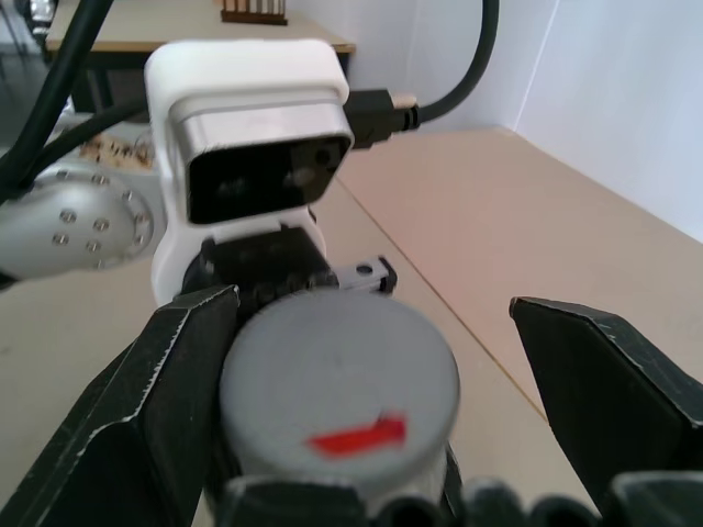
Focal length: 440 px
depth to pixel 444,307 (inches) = 16.3
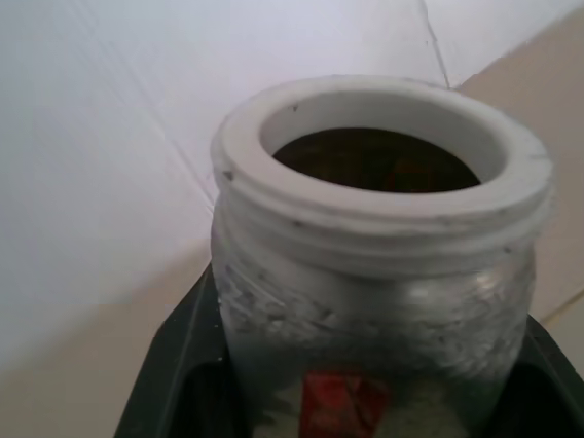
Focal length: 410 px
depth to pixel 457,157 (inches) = 2.5
